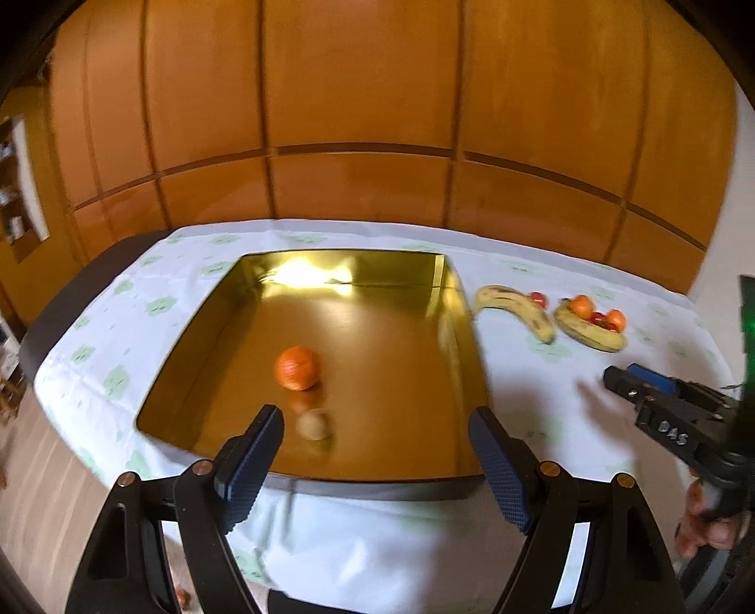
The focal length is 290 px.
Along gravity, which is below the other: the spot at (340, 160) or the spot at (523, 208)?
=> The spot at (523, 208).
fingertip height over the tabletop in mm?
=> 111 millimetres.
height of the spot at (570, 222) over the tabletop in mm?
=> 69 millimetres.
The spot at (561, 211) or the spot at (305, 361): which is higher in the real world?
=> The spot at (561, 211).
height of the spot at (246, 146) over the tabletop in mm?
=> 176 millimetres.
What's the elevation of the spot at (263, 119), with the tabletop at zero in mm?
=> 230 millimetres.
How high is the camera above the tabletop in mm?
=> 225 millimetres.
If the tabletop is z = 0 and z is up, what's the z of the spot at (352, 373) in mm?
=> 0 millimetres.
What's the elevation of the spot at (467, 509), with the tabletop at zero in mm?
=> 0 millimetres.
